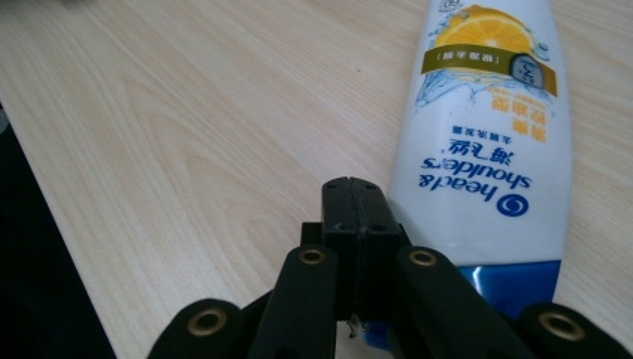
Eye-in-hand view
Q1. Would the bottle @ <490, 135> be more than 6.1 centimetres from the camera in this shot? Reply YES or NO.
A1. YES.

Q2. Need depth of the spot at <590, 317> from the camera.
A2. 10.8 centimetres.

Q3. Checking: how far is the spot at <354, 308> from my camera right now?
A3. 7.8 centimetres.

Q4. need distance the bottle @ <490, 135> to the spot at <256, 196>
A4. 9.8 centimetres.

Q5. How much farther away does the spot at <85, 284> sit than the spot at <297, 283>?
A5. 7.9 centimetres.

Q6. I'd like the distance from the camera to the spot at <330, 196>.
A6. 9.3 centimetres.

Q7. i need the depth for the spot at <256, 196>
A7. 14.9 centimetres.

